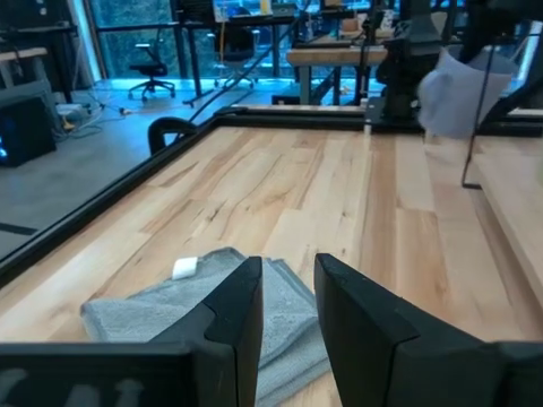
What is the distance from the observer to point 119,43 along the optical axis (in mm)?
5019

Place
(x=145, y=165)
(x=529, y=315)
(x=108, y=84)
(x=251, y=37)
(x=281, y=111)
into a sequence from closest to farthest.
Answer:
(x=529, y=315) → (x=145, y=165) → (x=281, y=111) → (x=251, y=37) → (x=108, y=84)

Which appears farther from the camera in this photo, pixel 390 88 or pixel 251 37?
pixel 251 37

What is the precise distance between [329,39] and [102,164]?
6.605 feet

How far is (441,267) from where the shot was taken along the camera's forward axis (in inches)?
13.91

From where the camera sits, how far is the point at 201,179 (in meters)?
0.555

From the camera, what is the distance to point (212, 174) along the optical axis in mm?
567

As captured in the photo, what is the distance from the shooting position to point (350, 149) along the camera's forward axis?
0.637 metres

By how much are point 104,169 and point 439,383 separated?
10.398 ft

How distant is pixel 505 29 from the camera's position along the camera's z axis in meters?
0.473

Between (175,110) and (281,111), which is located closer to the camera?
(281,111)

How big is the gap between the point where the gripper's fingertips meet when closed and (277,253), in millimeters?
272

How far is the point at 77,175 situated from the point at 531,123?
2907mm

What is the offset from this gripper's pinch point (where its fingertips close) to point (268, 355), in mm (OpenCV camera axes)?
(-7, 81, 133)

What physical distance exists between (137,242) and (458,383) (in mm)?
404

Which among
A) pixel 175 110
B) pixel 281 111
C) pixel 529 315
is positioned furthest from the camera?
pixel 175 110

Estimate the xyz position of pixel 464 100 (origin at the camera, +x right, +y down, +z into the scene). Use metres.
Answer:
(0.250, -0.134, 0.488)

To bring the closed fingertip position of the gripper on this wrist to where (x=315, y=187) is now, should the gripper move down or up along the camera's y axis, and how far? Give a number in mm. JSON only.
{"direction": "up", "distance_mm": 43}

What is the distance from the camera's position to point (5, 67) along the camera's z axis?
128.79 inches

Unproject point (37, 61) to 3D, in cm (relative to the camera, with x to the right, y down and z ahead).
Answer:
(-215.9, -131.1, 325.5)

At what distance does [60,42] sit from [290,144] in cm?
436.5

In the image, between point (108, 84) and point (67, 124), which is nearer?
point (67, 124)

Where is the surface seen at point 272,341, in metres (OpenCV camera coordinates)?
(0.000, 0.095, 0.250)

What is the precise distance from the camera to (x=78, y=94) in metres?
4.744

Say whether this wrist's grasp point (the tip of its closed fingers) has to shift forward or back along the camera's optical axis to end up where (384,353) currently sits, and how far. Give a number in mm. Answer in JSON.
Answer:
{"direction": "back", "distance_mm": 48}

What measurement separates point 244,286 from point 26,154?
367.6cm

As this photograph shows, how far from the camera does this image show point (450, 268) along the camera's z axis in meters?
0.351
